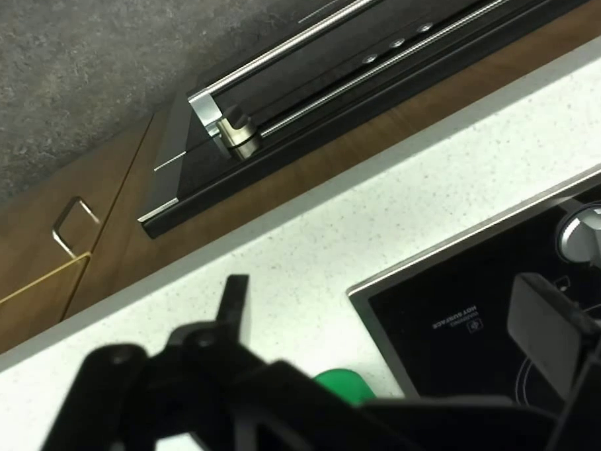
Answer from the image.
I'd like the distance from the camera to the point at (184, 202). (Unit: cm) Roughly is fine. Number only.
44

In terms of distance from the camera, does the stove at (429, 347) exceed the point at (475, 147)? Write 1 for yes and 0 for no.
1

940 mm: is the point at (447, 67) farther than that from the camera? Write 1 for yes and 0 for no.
0

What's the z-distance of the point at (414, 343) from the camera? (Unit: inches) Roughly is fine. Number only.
15

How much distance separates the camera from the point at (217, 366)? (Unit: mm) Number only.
105

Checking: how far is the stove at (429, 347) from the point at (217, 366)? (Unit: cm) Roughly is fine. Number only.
30

